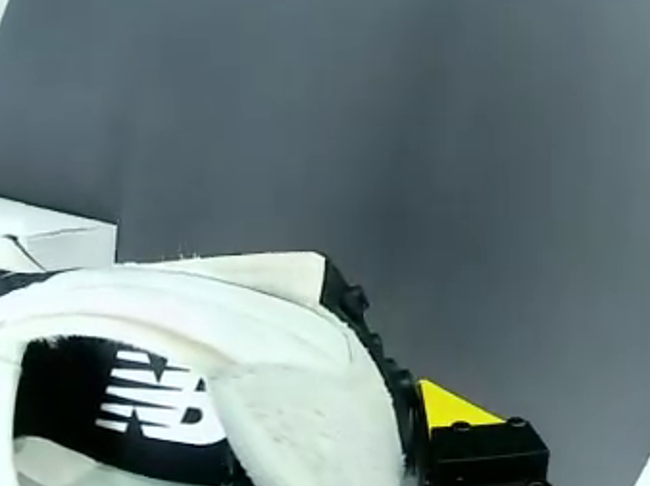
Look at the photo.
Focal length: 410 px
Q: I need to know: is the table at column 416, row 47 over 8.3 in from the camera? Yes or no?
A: Yes
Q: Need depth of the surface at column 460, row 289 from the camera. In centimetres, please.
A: 35.5 cm
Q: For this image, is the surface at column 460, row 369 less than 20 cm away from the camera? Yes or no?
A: No
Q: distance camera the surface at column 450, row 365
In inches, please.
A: 14.3 in
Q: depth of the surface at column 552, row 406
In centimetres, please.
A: 36.0 cm
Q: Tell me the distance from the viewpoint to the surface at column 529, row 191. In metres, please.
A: 0.338 m
